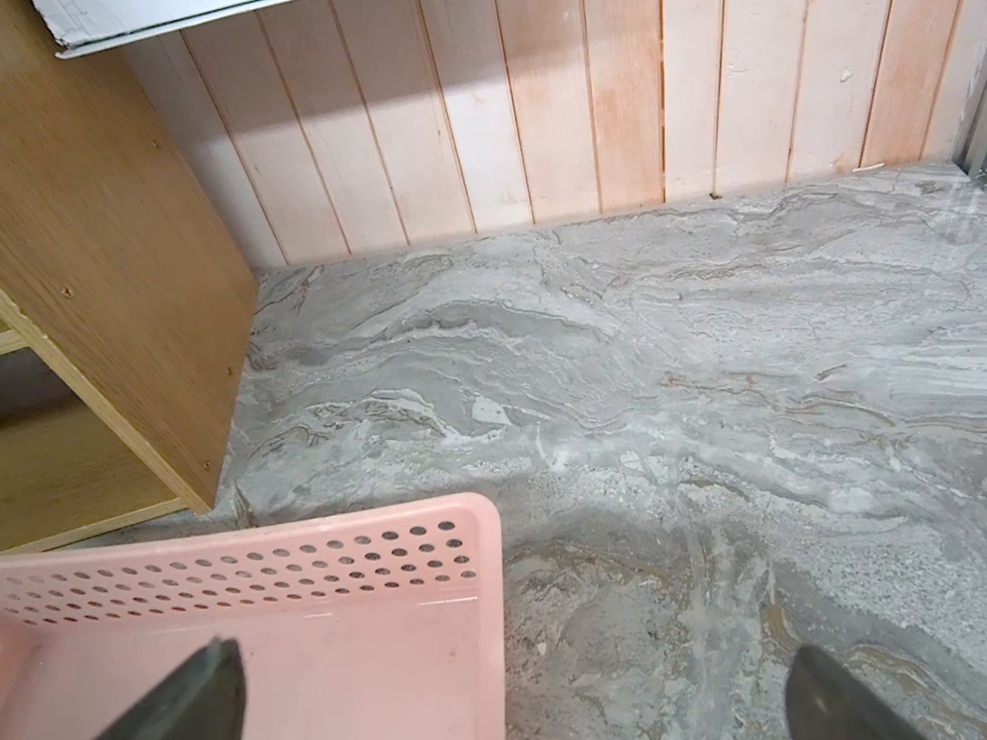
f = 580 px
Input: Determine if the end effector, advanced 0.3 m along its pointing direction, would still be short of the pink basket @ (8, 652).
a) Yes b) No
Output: b
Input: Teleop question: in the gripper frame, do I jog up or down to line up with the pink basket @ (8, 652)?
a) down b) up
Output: a
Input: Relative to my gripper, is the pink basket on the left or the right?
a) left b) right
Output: a
